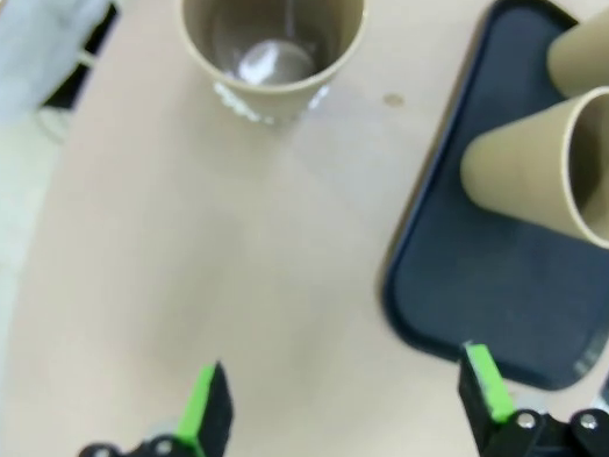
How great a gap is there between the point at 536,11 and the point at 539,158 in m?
0.22

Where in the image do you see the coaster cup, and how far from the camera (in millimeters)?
(271, 26), 291 millimeters

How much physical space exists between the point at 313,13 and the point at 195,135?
0.439ft

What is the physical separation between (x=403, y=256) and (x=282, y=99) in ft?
0.62

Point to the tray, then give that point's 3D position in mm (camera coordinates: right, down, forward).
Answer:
(517,304), at (196, 71, 355)

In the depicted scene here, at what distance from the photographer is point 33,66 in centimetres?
47.7

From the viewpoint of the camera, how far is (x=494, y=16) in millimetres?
318

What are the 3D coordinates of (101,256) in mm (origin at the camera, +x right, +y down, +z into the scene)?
(-172, 24, 333)

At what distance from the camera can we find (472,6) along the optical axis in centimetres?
32.3

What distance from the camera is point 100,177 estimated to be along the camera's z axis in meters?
0.33

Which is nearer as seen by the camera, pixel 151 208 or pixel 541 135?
pixel 541 135

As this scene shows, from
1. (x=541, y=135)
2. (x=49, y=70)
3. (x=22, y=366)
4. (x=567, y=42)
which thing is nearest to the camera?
(x=541, y=135)

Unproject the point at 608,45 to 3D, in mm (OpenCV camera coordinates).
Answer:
(223, -132, 234)

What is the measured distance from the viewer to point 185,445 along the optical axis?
90 mm

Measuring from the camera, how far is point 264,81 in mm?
323

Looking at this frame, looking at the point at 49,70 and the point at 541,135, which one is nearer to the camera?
the point at 541,135

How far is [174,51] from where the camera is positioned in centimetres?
31.7

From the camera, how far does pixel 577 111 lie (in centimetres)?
17.9

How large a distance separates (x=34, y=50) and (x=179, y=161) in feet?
1.13
